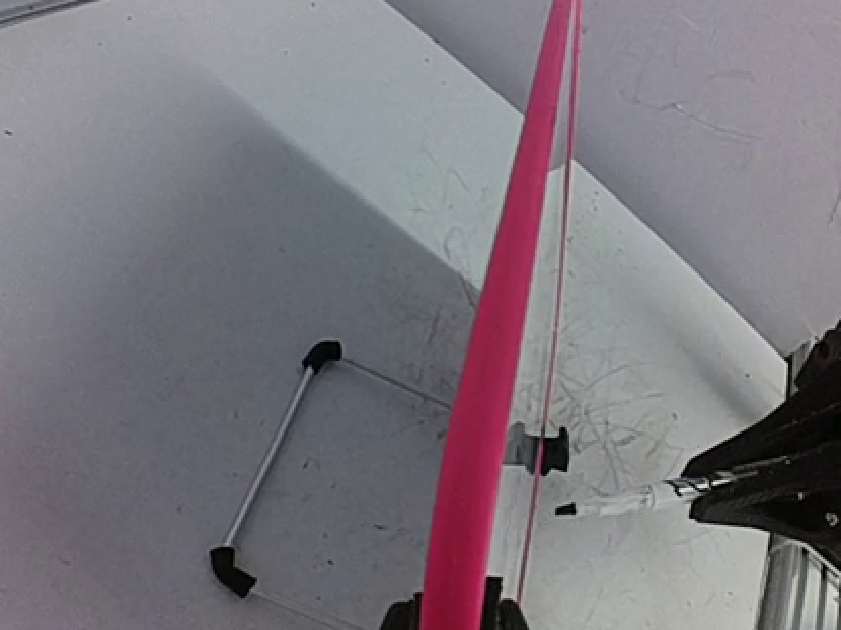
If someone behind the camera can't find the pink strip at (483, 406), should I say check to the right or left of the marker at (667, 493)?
left
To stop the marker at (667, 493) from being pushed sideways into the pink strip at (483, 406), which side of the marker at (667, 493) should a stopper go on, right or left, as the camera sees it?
left
